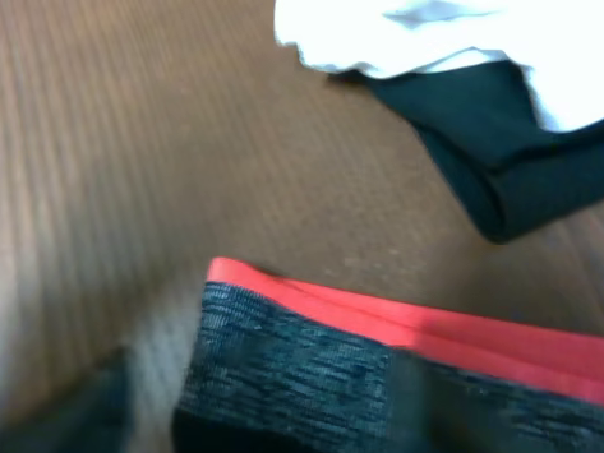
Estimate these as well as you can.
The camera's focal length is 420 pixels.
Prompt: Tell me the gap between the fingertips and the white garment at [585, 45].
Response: 12.7 cm

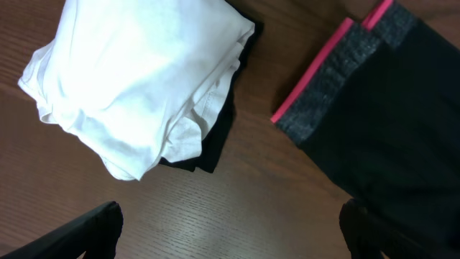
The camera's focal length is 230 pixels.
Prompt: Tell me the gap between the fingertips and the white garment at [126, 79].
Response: 17.8 cm

